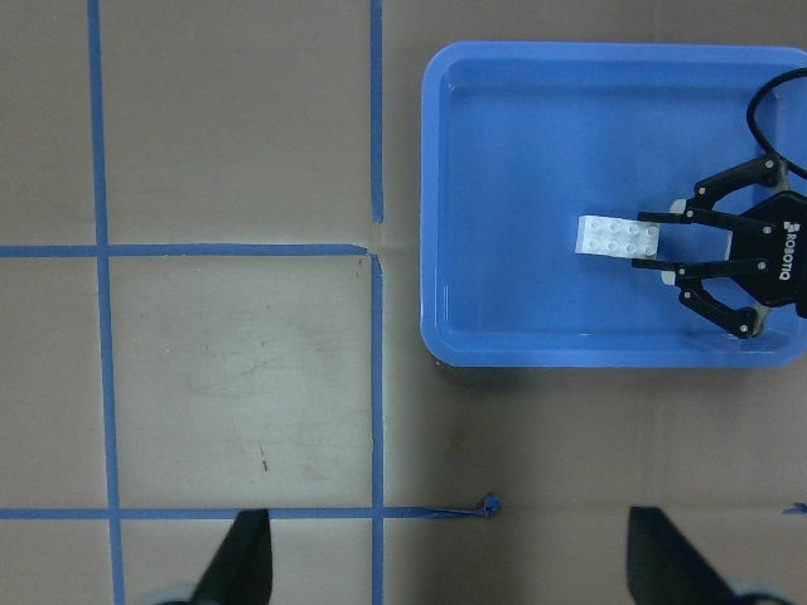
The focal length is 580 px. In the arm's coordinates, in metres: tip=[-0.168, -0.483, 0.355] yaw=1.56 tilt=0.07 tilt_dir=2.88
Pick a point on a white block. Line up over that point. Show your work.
White block: at (621, 238)
Where the gripper would land: (417, 352)
Gap right in the picture: about 0.173 m
Gap up in the picture: about 0.096 m
Picture right, in the arm's axes = (cos(yaw), sin(yaw)) = (cos(1.56), sin(1.56)) = (0.011, 1.000)
Picture up, in the arm's axes = (-sin(yaw), cos(yaw)) = (-1.000, 0.011)
Move = gap right * picture right + gap up * picture up = 0.173 * (0.011, 1.000) + 0.096 * (-1.000, 0.011) = (-0.094, 0.174) m
Target = tip + move = (-0.168, -0.483) + (-0.094, 0.174) = (-0.262, -0.309) m
Length of the move = sqrt((-0.094)^2 + 0.174^2) = 0.198 m
Lined up before the move (within 0.02 m)? 0.198 >= 0.02, so no
